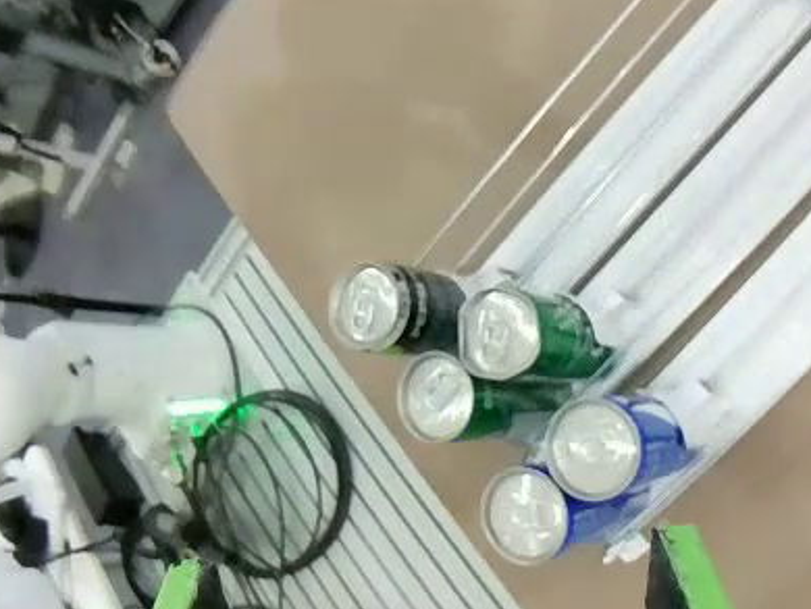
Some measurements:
Question: A scanner reads this picture one horizontal line at a time, beginning with the bottom line. Which of the green can @ (518, 333) or the Pepsi can @ (610, 445) does it reach first?
Answer: the Pepsi can

Question: After mirroring the image left-to-right, which would appear higher, the Pepsi can @ (610, 445) or the green can @ (518, 333)?
Answer: the green can

Question: If the image were cropped to keep only x < width / 2, would the Pepsi can @ (610, 445) be cut out?
Answer: yes

Question: Should a person facing the camera turn right to look at the Pepsi can @ (610, 445)?
Answer: no

